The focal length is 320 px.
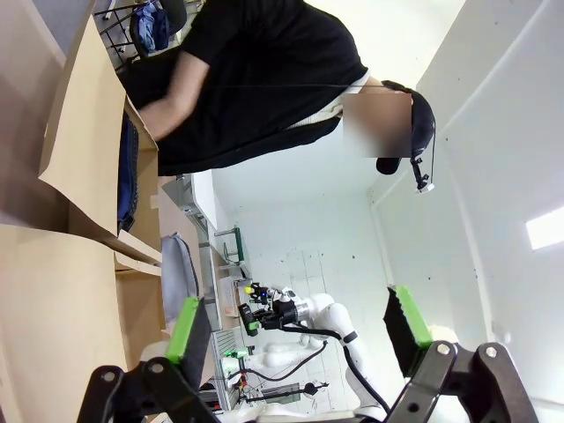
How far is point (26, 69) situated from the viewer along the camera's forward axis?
0.926 feet

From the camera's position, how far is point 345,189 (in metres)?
4.09

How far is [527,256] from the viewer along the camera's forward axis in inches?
69.20

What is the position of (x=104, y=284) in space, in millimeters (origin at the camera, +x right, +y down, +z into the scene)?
(-200, 76, 316)

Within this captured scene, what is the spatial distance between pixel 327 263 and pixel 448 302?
5.314ft

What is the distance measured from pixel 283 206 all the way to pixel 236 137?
336.2cm

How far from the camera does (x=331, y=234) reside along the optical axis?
13.244 feet

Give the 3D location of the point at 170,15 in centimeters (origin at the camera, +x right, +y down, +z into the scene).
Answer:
(-82.5, -148.7, 194.1)

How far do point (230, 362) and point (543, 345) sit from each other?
86.98 inches

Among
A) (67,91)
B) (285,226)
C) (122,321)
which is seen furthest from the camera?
(285,226)

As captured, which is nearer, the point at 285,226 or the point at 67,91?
the point at 67,91

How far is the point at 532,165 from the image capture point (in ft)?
5.51

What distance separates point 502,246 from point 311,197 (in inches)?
99.98

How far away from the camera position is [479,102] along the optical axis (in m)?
2.14

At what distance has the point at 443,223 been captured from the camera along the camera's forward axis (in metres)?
2.78

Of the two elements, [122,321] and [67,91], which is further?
[122,321]

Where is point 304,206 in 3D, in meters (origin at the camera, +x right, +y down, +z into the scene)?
(0.293, -0.125, 4.139)

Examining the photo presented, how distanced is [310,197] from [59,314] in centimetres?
397.8

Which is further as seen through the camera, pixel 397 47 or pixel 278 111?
pixel 397 47

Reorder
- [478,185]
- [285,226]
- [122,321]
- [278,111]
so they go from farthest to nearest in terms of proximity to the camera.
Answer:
[285,226] → [478,185] → [278,111] → [122,321]

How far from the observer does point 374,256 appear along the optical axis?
397.8 centimetres

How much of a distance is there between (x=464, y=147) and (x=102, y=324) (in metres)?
2.84

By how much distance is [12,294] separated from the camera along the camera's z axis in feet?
0.60
